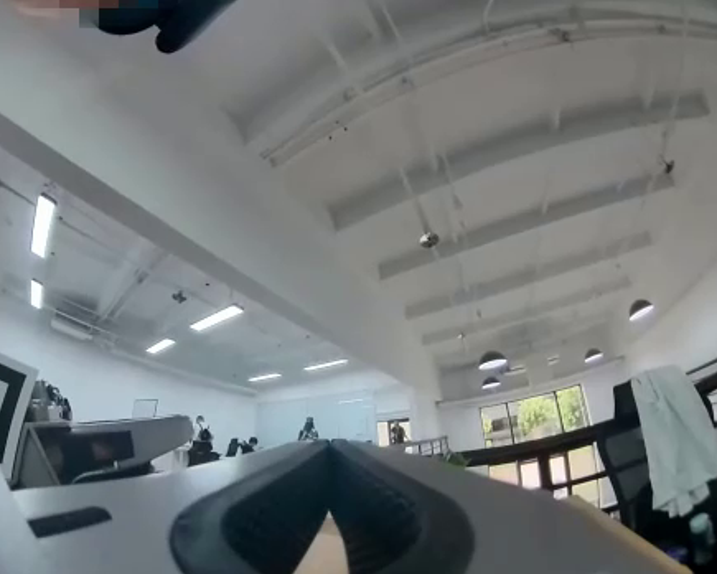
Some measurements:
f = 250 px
The spot at (518, 244) sits 3.8 meters from the camera.
The extra depth of the spot at (529, 419) over the spot at (299, 276) is 3.4 meters.
The camera depth at the spot at (351, 414) is 5.8 meters.
